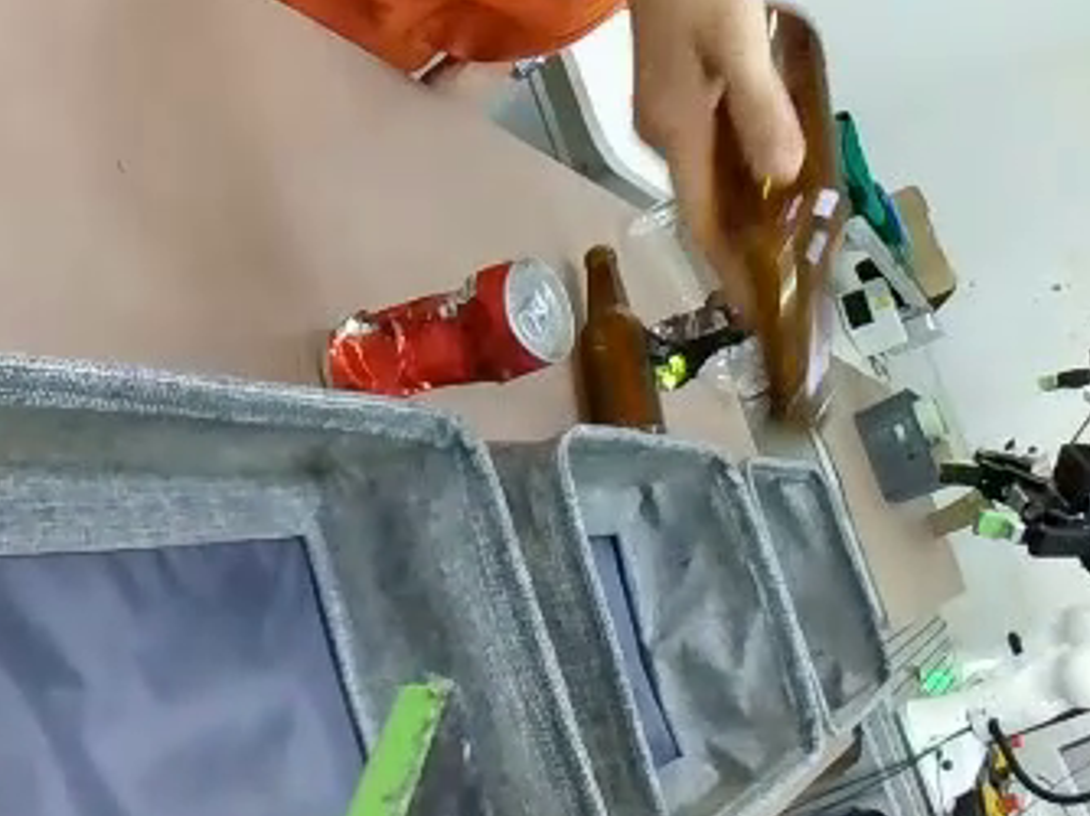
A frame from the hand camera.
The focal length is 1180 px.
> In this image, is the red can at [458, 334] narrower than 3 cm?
No.
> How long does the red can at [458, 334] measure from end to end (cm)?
13
